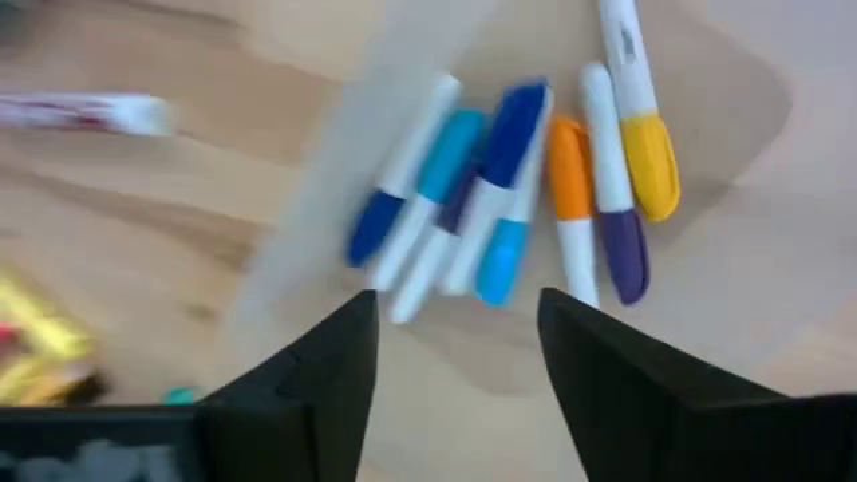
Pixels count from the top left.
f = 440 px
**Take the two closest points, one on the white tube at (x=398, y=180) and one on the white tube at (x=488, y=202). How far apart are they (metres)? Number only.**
0.02

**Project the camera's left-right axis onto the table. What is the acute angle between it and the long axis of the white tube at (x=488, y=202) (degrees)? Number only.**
68

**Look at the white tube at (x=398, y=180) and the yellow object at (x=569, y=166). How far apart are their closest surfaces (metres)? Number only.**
0.04

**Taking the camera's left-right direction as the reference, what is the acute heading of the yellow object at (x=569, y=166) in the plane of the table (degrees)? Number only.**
79

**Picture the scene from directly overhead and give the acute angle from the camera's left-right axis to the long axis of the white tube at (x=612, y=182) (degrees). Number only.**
78

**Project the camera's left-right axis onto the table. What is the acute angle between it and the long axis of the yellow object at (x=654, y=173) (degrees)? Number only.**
71

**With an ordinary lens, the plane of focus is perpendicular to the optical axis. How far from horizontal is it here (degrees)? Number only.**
22

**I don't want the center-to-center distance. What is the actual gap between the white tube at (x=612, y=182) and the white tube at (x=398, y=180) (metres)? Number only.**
0.04

